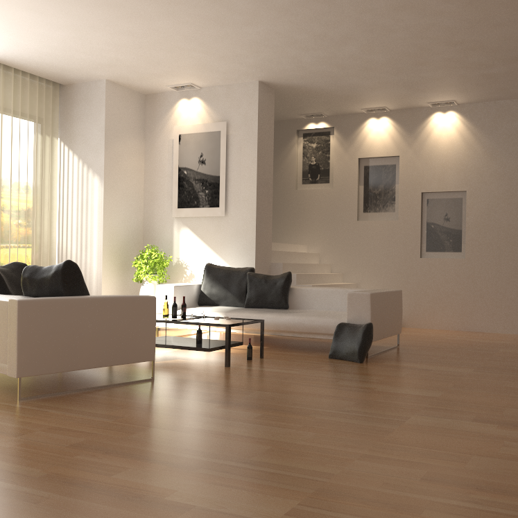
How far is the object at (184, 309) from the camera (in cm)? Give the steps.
Opposite edges: (184, 296), (183, 319)
Real size ≈ 25.9 cm
Apparent size = sqrt((184 - 183)^2 + (319 - 296)^2) = 23 px
Focal length ≈ 610 px
Depth = focal length * real size / apparent size = 610 * 25.9 / 23 = 686.9 cm
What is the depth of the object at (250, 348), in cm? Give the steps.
Opposite edges: (249, 337), (249, 360)
Real size ≈ 24.8 cm
Apparent size = 360 - 337 = 23 px
Depth = focal length * real size / apparent size = 610 * 24.8 / 23 = 657.7 cm
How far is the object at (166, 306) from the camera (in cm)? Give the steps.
Opposite edges: (165, 295), (165, 318)
Real size ≈ 25.7 cm
Apparent size = 318 - 295 = 23 px
Depth = focal length * real size / apparent size = 610 * 25.7 / 23 = 681.6 cm
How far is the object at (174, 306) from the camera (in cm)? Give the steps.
Opposite edges: (174, 296), (174, 318)
Real size ≈ 24.5 cm
Apparent size = 318 - 296 = 22 px
Depth = focal length * real size / apparent size = 610 * 24.5 / 22 = 679.3 cm
